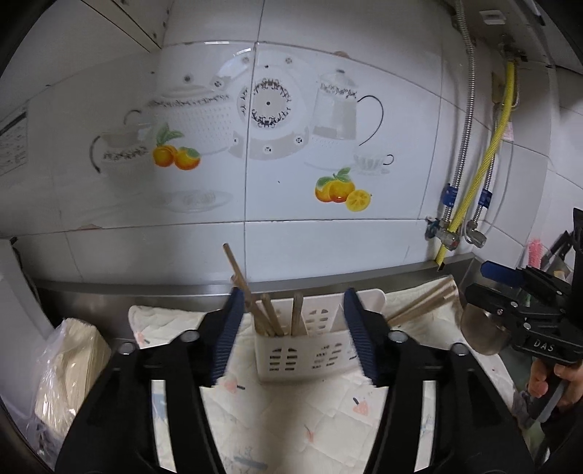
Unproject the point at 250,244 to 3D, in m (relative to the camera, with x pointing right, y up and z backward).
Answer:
(-0.065, -0.014, -0.335)

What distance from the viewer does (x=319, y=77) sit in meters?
0.243

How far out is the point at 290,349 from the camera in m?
0.255

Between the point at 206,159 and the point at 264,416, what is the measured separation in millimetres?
369

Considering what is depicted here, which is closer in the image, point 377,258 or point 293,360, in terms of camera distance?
point 293,360

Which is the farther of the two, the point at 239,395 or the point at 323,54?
the point at 239,395

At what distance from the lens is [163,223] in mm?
281

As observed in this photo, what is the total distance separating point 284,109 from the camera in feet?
0.836

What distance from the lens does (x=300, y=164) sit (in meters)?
0.297

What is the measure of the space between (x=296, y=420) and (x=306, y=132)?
0.411 metres

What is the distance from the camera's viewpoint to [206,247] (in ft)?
1.039

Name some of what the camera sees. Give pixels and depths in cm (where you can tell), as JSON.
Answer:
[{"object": "cloth", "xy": [292, 419], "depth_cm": 24.8}, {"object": "white slotted utensil holder", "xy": [302, 359], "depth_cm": 27.2}, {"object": "bagged packet", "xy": [69, 365]}]

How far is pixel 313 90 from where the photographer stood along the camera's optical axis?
0.251m

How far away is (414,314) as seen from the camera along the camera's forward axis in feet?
0.835

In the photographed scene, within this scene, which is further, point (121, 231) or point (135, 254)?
point (135, 254)

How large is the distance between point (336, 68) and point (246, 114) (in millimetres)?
140

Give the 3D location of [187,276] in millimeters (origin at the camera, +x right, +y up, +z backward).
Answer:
(-172, -66, -331)

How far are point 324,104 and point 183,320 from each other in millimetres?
377
